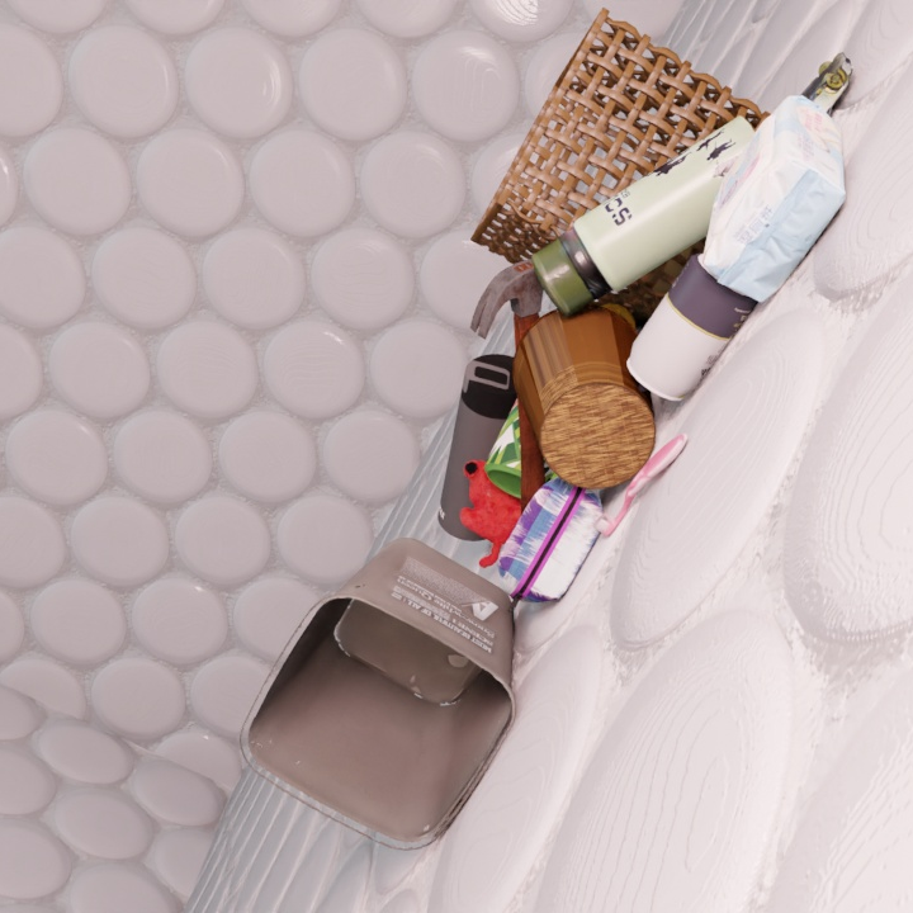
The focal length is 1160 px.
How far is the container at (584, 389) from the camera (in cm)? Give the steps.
Opposite edges: (593, 308), (593, 490)
True span parallel to the image plane ≈ 16.6 cm
Span in the image = 490 - 308 = 182 px
Distance = focal length · true span / span in the image = 1160 · 16.6 / 182 = 105.8 cm
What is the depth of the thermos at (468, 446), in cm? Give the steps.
Opposite edges: (497, 354), (455, 537)
True span parallel to the image plane ≈ 23.4 cm
Span in the image = √((497 - 455)² + (537 - 354)²) = 188 px
Distance = focal length · true span / span in the image = 1160 · 23.4 / 188 = 144.4 cm
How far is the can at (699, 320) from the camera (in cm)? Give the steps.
Opposite edges: (722, 284), (645, 389)
True span parallel to the image plane ≈ 10.7 cm
Span in the image = √((722 - 645)² + (389 - 284)²) = 130 px
Distance = focal length · true span / span in the image = 1160 · 10.7 / 130 = 95.5 cm
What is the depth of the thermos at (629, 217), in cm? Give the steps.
Opposite edges: (535, 272), (754, 133)
True span parallel to the image plane ≈ 23.6 cm
Span in the image = √((754 - 535)² + (272 - 133)²) = 259 px
Distance = focal length · true span / span in the image = 1160 · 23.6 / 259 = 105.7 cm
